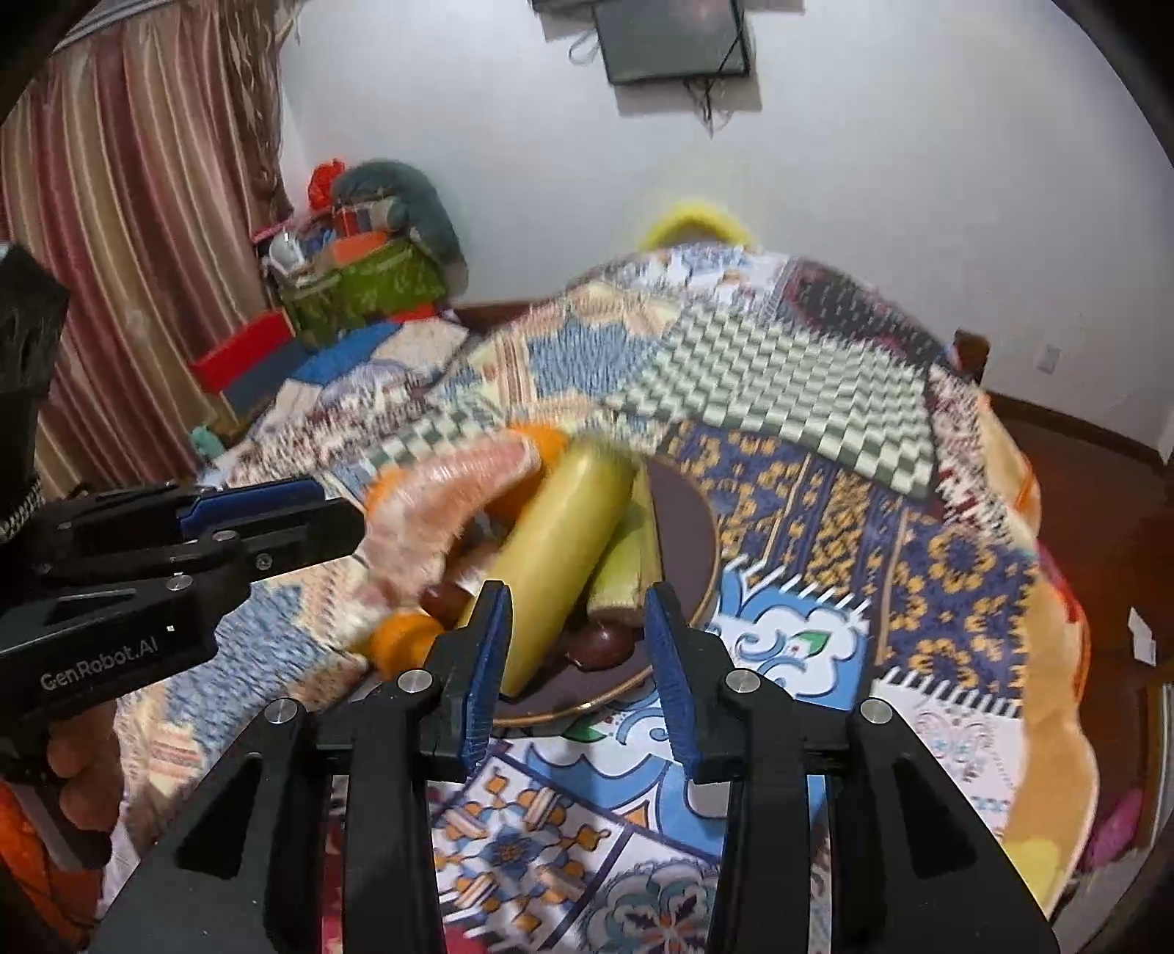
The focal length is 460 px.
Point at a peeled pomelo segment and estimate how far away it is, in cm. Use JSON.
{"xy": [417, 521], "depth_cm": 20.4}
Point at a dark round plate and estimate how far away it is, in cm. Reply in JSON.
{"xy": [564, 690], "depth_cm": 17.3}
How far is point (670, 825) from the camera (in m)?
0.129
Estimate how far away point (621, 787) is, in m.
0.145
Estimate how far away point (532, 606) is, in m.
0.171
